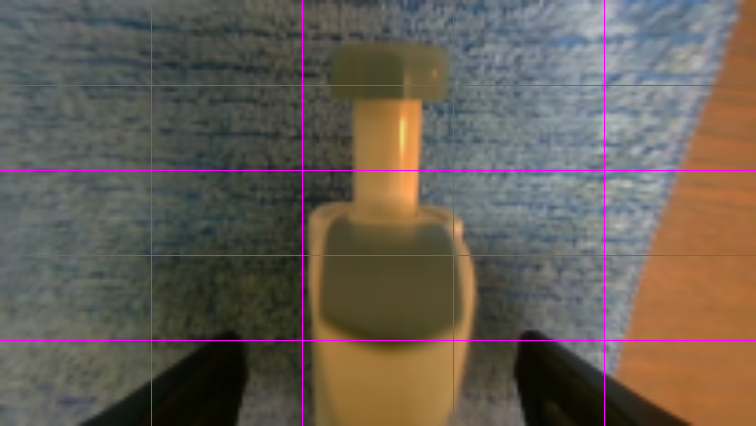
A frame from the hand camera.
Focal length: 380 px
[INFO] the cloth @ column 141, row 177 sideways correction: 5.6 centimetres left
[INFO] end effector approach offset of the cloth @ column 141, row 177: 1.2 centimetres
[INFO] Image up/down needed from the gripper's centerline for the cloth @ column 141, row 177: up
